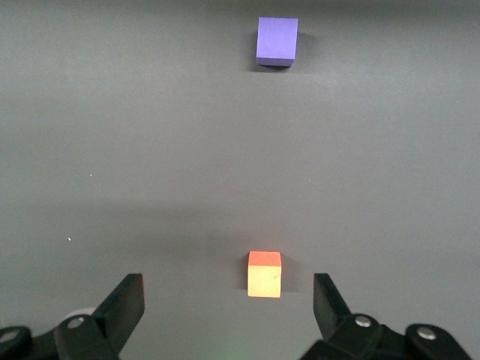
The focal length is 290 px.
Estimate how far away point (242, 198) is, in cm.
55.9
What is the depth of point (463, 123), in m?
0.503
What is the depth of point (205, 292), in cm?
60.3
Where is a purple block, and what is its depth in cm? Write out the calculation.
Pixel: (277, 31)
Opposite edges: (275, 65), (278, 18)
Apparent size = √((278 - 275)² + (65 - 18)²) = 47 px
Actual size ≈ 7.1 cm
Distance from the camera = focal length × actual size / apparent size = 290 × 7.1 / 47 = 43.8 cm
